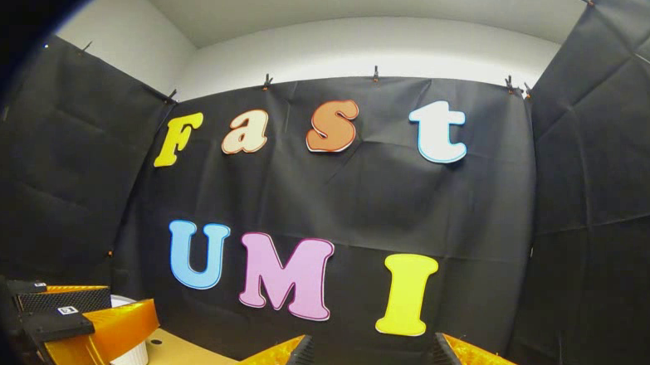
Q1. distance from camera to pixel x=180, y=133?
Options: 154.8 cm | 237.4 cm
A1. 154.8 cm

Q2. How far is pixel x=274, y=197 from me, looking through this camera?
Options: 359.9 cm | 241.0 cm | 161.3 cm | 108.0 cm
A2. 108.0 cm

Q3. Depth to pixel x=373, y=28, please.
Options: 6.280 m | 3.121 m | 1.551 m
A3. 1.551 m

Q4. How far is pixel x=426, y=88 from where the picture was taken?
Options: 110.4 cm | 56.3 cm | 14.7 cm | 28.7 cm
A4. 110.4 cm

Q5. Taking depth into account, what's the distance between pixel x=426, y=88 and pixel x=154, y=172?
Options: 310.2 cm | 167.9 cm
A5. 167.9 cm

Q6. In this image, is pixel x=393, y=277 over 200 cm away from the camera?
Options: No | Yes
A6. No

